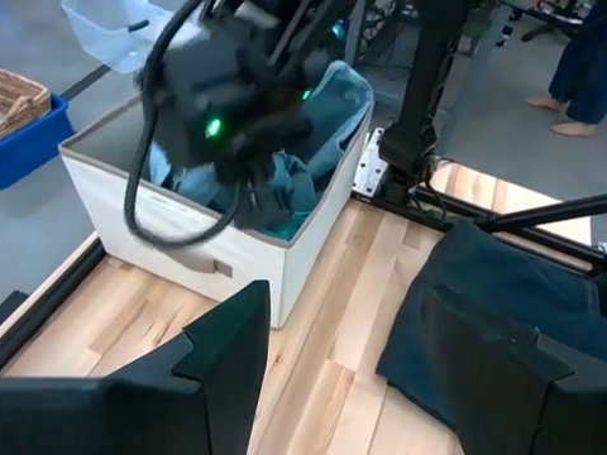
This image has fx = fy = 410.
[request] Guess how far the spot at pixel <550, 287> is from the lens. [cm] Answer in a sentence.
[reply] From the viewpoint of this photo, the spot at pixel <550, 287> is 59.8 cm away.
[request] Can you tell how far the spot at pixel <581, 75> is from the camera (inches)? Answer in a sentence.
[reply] From the viewpoint of this photo, the spot at pixel <581, 75> is 91.5 in away.
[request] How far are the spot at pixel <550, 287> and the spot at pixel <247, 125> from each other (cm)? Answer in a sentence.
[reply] Measured point to point, the spot at pixel <550, 287> and the spot at pixel <247, 125> are 54.1 cm apart.
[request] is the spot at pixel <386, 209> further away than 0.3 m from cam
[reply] Yes
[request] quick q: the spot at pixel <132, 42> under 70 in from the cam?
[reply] No
